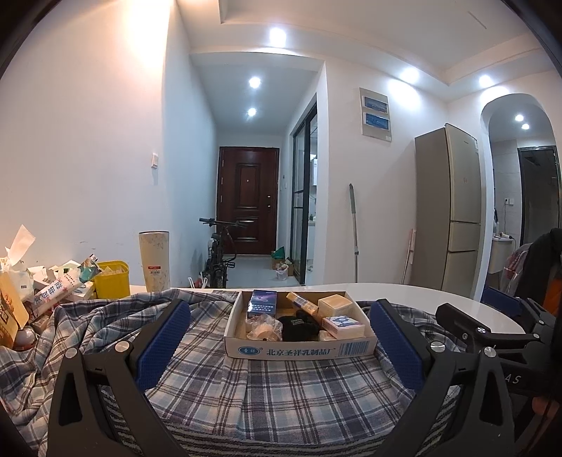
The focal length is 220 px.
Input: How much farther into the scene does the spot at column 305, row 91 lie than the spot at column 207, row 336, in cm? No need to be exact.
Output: Roughly 185 cm farther from the camera.
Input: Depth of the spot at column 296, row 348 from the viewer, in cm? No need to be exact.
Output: 29 cm or so.
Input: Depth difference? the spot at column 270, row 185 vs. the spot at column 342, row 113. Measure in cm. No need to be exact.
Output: Around 267 cm deeper.
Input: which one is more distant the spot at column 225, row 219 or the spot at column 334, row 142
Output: The more distant is the spot at column 225, row 219.
